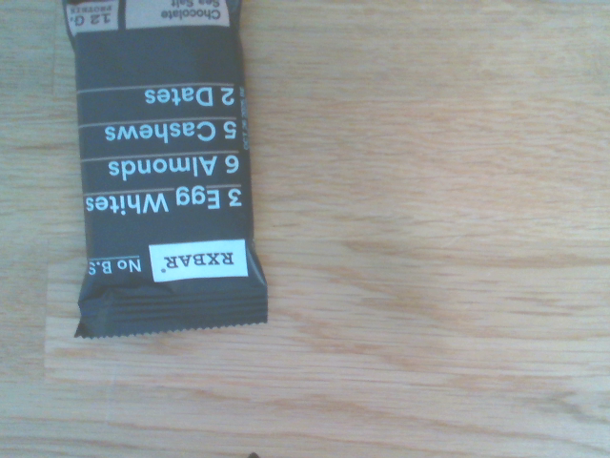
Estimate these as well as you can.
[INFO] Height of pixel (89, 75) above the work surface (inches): 0.6
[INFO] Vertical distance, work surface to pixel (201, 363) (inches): 0.0
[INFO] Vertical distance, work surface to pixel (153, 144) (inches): 0.6
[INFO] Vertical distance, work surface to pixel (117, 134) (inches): 0.6
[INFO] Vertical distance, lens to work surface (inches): 7.9
